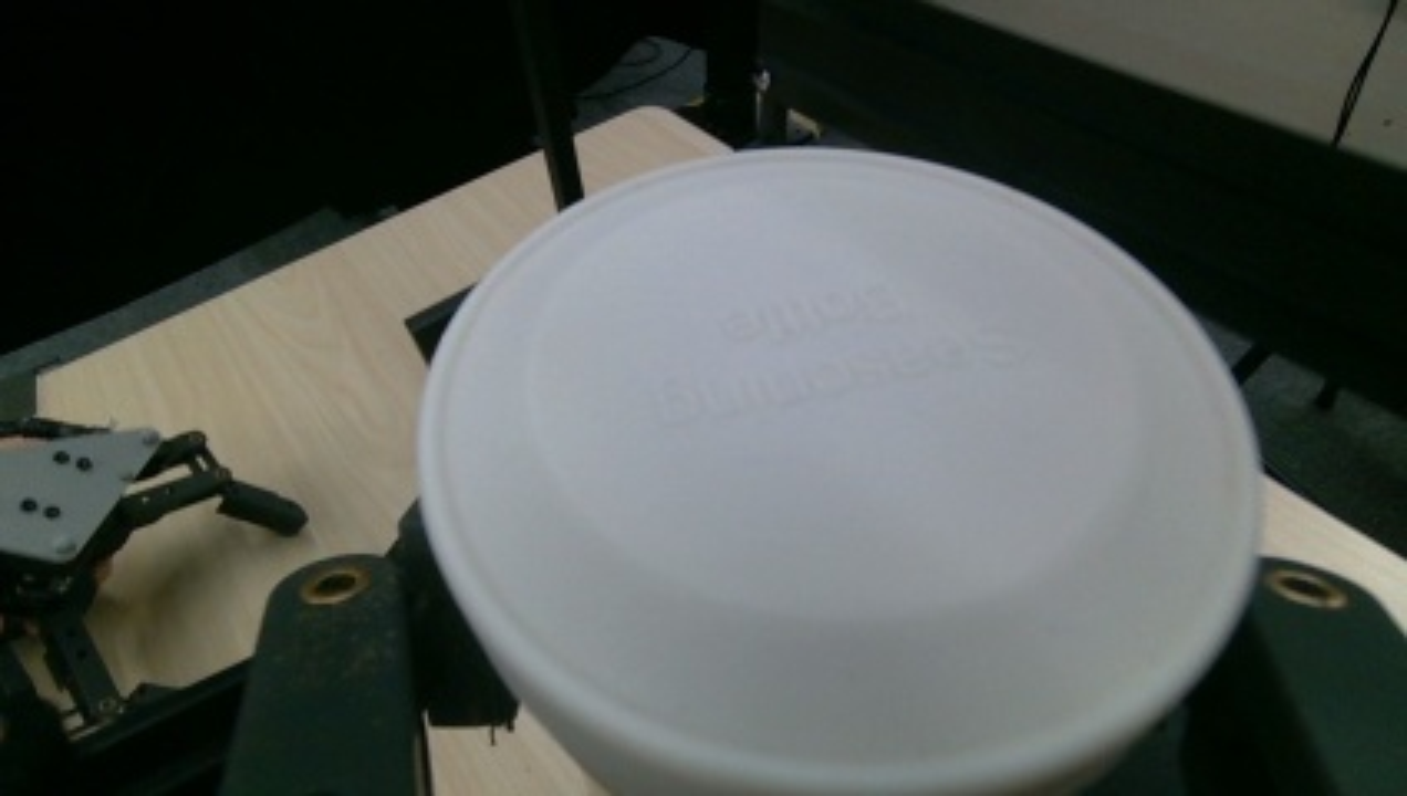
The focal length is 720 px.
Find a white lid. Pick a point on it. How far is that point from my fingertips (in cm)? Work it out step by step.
Where the fingertips would meet: at (758, 453), depth ≈ 11.2 cm
White lid: at (831, 449), depth ≈ 7.2 cm
Ahead = object depth - fingertip depth = 7.2 - 11.2 = -4.0 cm
Right of the fingertips ≈ 0.4 cm
Down from the fingertips ≈ -0.3 cm
Straight-line distance = sqrt(ahead^2 + right^2 + down^2) = sqrt((-4.0)^2 + 0.4^2 + (-0.3)^2) = 4.0 cm
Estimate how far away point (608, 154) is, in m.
0.582
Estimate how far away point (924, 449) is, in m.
0.072
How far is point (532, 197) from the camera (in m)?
0.543
